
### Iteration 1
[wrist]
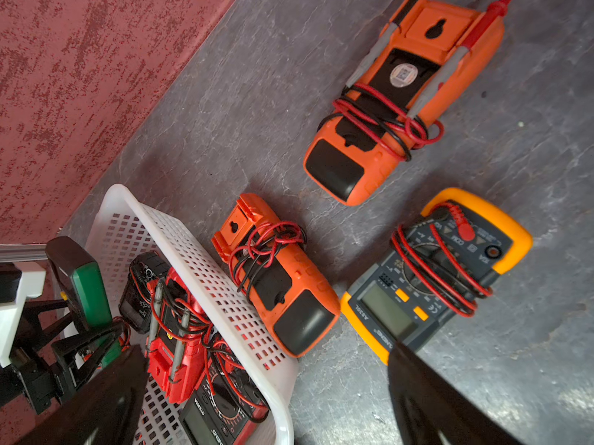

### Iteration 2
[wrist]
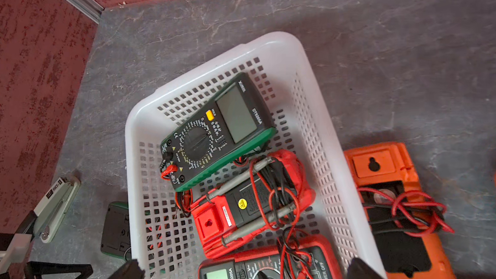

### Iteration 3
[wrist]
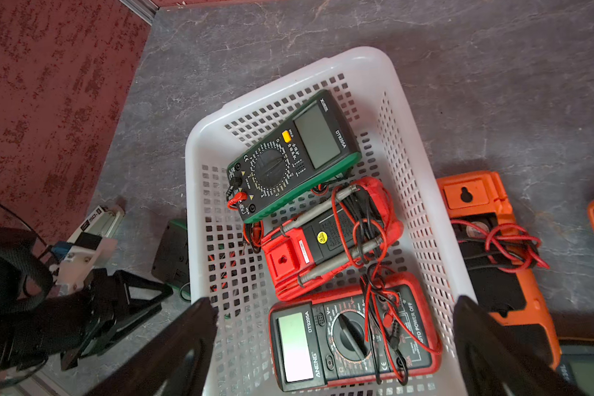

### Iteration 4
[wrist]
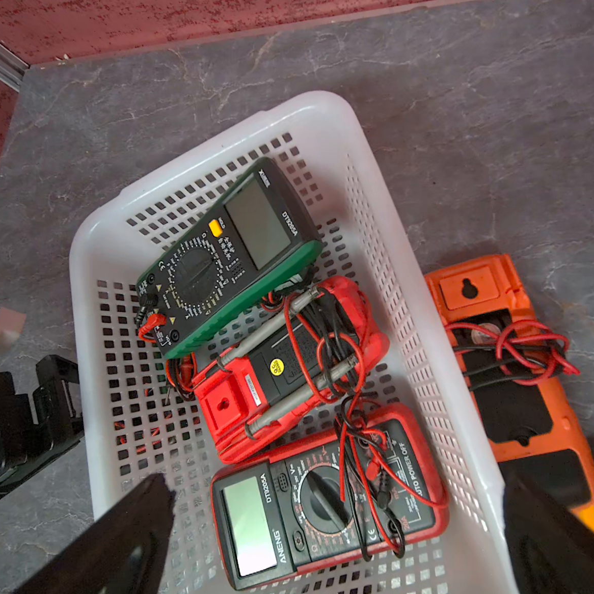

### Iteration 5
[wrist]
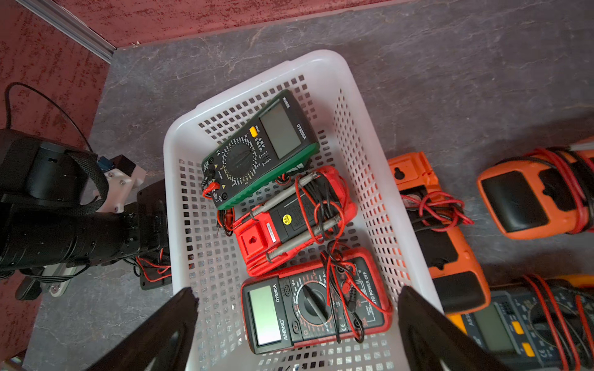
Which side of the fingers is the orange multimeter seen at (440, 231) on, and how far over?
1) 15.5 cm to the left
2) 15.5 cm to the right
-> 2
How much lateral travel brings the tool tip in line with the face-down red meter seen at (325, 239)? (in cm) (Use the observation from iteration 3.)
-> 0.7 cm to the left
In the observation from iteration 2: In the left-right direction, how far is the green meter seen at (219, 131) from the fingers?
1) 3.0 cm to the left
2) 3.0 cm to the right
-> 1
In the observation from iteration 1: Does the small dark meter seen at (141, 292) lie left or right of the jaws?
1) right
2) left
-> 2
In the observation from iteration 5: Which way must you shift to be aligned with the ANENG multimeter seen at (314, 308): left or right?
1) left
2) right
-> 2
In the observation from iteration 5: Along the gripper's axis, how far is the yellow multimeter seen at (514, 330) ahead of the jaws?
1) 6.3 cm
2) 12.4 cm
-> 1
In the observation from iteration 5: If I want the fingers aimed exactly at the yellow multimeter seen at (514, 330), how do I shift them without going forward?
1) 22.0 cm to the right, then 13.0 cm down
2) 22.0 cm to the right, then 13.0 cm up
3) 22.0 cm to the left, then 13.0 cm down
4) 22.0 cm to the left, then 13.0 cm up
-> 1
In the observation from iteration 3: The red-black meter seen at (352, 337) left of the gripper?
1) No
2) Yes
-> 1
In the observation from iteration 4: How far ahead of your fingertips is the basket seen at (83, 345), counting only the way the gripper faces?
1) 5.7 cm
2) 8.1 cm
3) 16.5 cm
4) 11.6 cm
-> 3
